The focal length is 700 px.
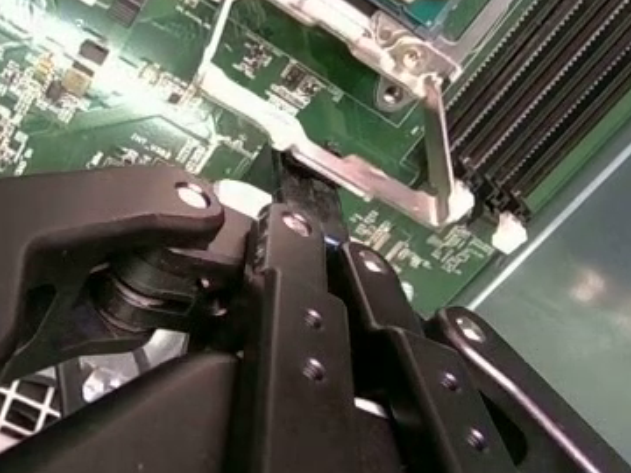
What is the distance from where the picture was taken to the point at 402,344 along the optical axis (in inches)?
4.07

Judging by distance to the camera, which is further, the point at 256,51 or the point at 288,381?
the point at 256,51

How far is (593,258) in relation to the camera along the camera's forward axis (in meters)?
0.200

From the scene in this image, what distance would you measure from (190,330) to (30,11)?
0.114 meters

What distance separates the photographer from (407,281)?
234 mm

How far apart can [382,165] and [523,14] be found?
5.6 cm

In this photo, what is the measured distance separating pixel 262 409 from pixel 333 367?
0.055 ft

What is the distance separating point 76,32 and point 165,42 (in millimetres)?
24

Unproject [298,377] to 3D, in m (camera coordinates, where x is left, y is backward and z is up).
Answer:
(0.002, -0.083, -0.017)

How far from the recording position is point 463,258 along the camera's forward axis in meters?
0.231

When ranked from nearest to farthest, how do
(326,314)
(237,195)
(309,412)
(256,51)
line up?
(309,412) < (326,314) < (237,195) < (256,51)

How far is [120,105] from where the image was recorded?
19.3 centimetres

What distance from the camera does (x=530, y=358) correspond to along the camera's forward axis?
202 millimetres

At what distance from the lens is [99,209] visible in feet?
0.314

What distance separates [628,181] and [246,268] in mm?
134

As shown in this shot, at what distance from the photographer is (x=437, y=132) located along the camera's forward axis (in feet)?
0.647

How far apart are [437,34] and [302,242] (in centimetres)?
9.1

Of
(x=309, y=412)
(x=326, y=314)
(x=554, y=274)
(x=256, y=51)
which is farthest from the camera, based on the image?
(x=554, y=274)

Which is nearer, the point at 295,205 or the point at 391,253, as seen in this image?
the point at 295,205

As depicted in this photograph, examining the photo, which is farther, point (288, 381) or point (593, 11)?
point (593, 11)

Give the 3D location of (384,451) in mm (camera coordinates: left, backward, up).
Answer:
(-9, -91, -27)

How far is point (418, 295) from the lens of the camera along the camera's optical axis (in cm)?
23.7

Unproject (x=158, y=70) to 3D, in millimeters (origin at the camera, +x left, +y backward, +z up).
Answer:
(44, -189, 46)
